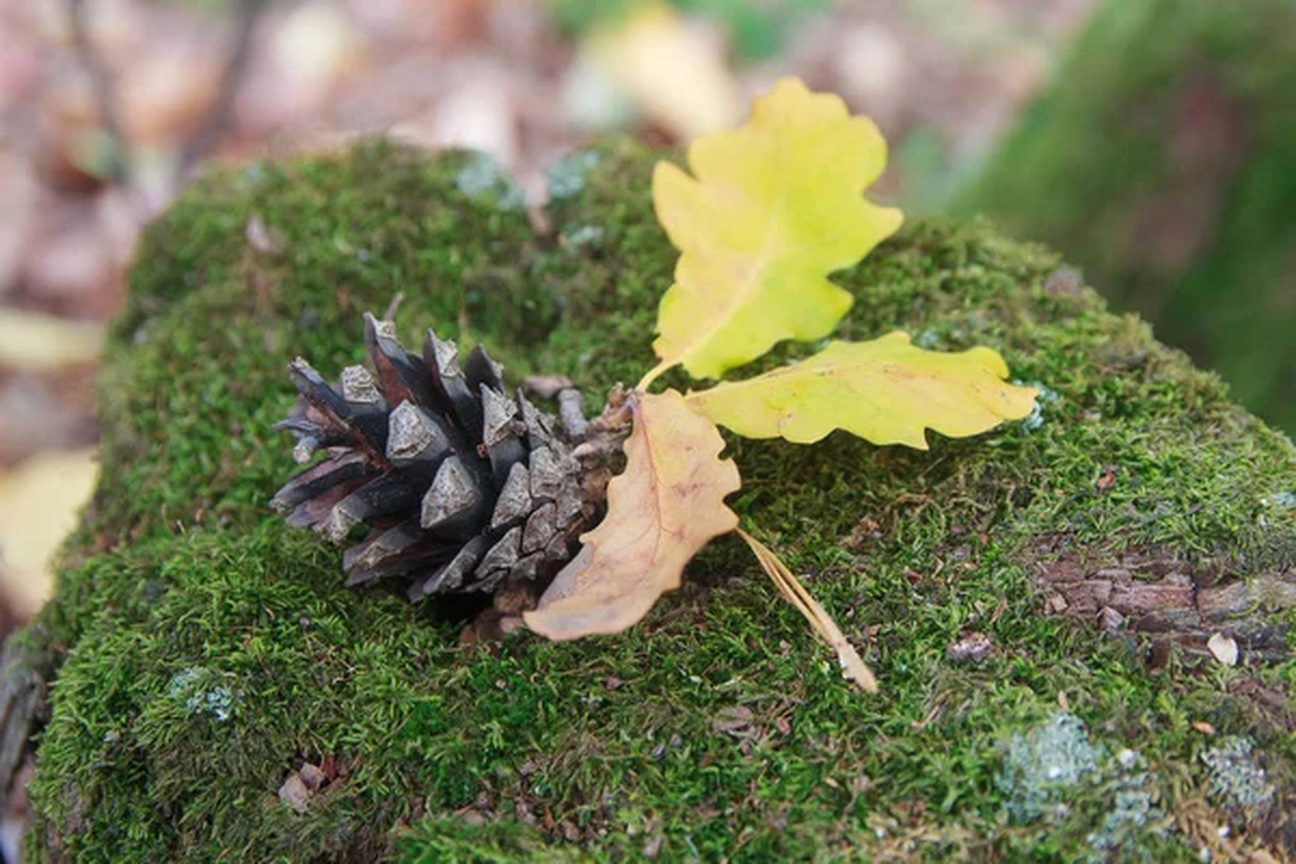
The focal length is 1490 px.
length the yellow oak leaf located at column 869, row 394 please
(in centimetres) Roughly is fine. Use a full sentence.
End to end, the yellow oak leaf located at column 869, row 394 spans about 5 centimetres.

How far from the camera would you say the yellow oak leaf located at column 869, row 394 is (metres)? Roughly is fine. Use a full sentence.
The yellow oak leaf located at column 869, row 394 is at a depth of 0.24 metres.

